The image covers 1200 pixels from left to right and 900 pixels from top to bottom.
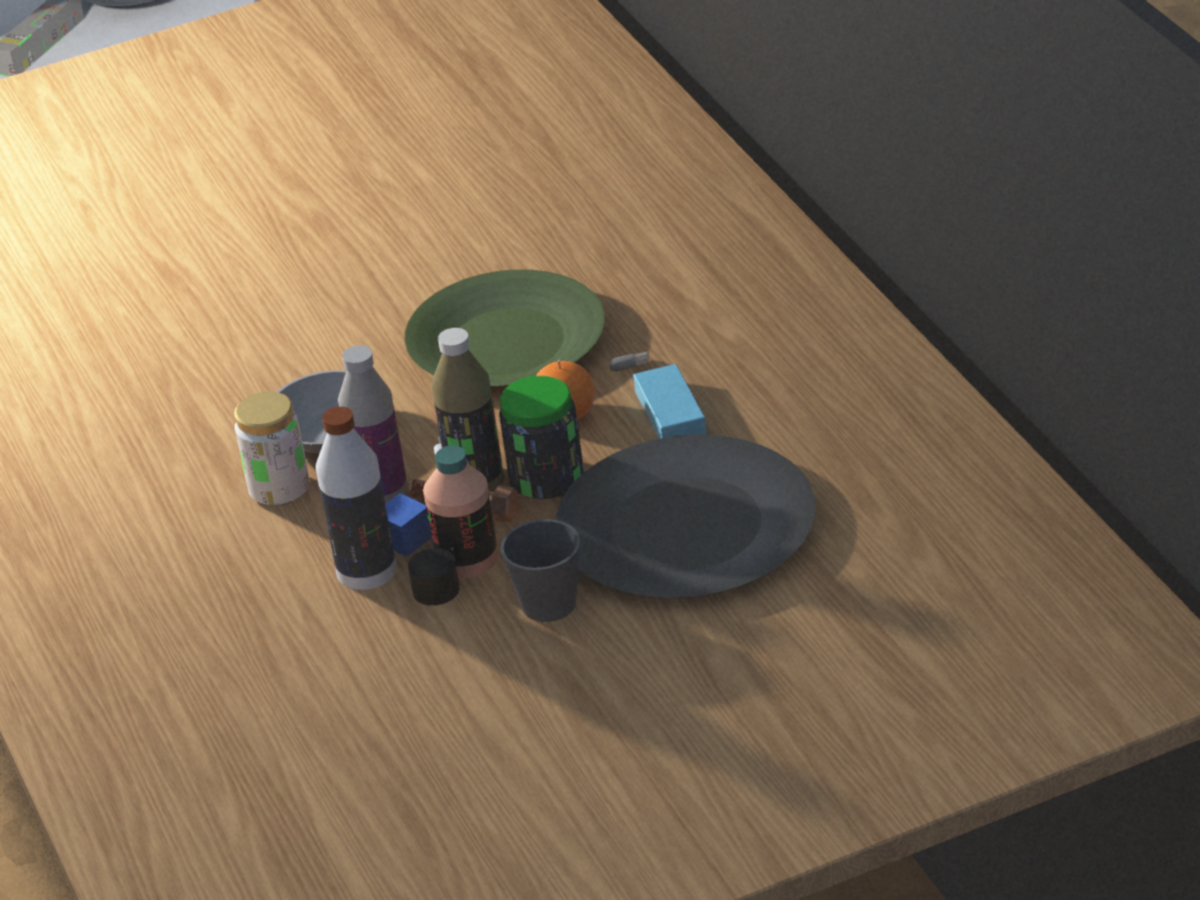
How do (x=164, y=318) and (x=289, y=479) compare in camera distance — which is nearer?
(x=289, y=479)

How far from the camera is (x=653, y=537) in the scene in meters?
3.346

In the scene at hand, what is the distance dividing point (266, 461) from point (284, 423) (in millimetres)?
45

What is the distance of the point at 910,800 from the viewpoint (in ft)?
9.879

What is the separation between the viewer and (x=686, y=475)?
134.65 inches

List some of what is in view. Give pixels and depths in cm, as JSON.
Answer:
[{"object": "block", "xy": [669, 402], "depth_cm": 349.0}, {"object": "jar", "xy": [540, 436], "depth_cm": 336.6}]

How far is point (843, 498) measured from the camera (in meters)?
3.371

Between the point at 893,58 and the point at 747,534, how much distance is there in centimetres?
54.1

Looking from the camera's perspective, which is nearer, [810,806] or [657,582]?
[810,806]

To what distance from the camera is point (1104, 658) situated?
313.7 centimetres

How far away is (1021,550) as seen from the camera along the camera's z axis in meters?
3.276

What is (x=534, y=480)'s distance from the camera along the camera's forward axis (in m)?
3.401

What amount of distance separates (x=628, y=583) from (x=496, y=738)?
0.234 m

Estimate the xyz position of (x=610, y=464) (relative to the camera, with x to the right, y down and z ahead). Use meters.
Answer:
(0.011, 0.015, 3.431)

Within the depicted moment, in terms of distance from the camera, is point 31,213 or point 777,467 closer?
point 777,467

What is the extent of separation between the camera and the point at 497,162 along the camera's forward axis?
3949mm

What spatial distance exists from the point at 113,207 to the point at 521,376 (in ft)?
2.146

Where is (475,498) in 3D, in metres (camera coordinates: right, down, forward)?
(-0.122, 0.048, 3.283)
